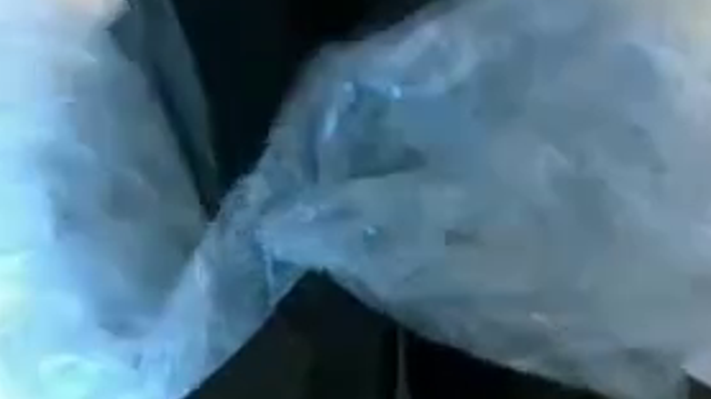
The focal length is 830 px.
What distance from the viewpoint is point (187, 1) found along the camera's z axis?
3.35 inches

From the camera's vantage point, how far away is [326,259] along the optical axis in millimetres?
86

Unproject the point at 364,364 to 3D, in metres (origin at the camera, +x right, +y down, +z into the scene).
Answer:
(0.001, 0.013, 0.067)

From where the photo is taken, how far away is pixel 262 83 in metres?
0.093

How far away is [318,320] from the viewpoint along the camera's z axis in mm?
74

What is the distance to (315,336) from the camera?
72 millimetres

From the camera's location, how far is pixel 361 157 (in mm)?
92

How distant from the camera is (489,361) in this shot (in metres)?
0.069

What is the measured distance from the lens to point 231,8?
87 millimetres

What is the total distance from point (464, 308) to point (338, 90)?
2.8 cm

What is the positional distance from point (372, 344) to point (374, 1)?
0.131 ft

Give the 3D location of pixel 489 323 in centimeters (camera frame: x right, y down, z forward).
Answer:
(1.2, 1.1, 7.5)

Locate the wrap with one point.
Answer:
(269, 228)
